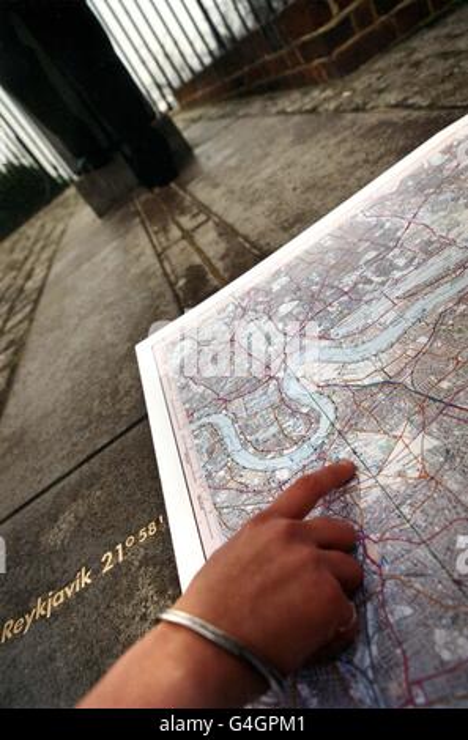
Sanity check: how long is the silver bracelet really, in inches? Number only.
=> 2.6
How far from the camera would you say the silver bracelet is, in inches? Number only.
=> 10.7
